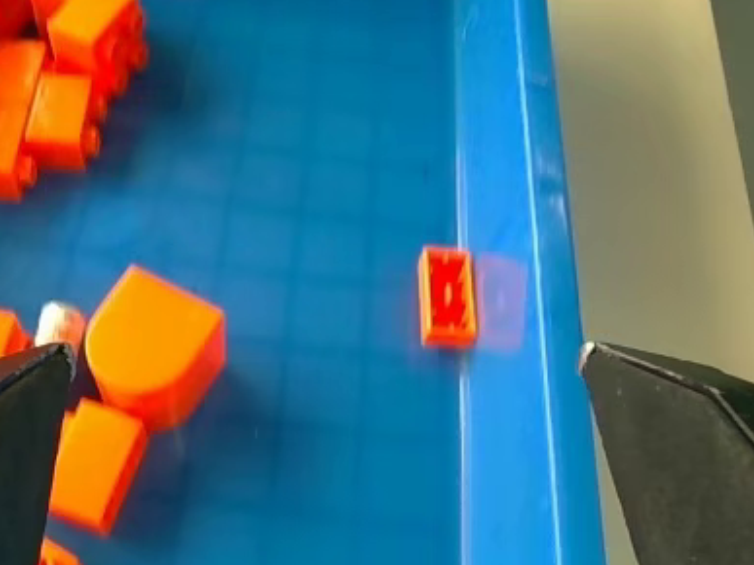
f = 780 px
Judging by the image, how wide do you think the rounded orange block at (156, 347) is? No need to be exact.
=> 4cm.
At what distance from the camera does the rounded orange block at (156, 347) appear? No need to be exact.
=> 19cm.
